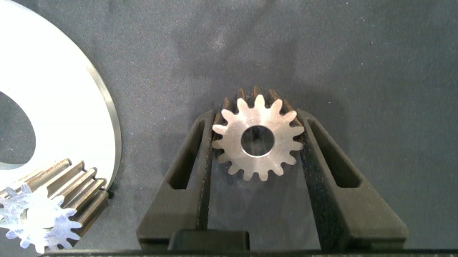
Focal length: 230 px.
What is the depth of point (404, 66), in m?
0.11
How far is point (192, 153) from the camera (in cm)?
9.5
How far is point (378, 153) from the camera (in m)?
0.13
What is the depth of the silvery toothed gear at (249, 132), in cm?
10.1
